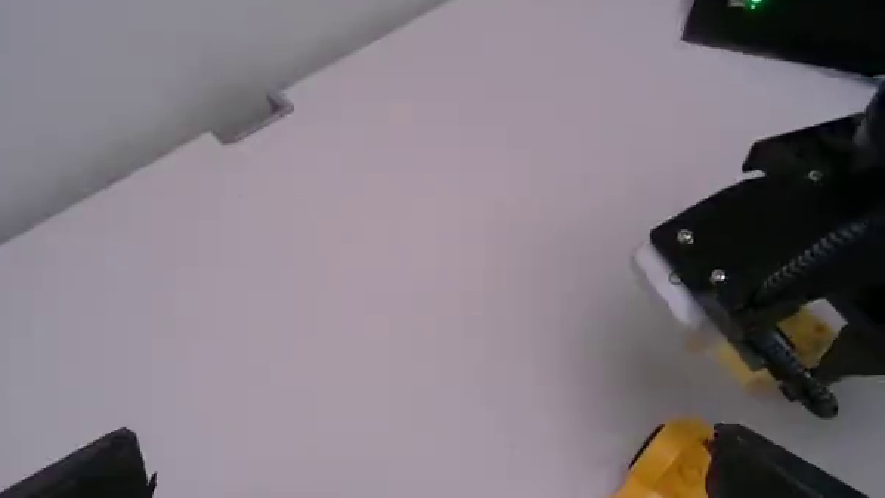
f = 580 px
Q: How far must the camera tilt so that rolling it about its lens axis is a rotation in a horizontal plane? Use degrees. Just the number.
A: 40
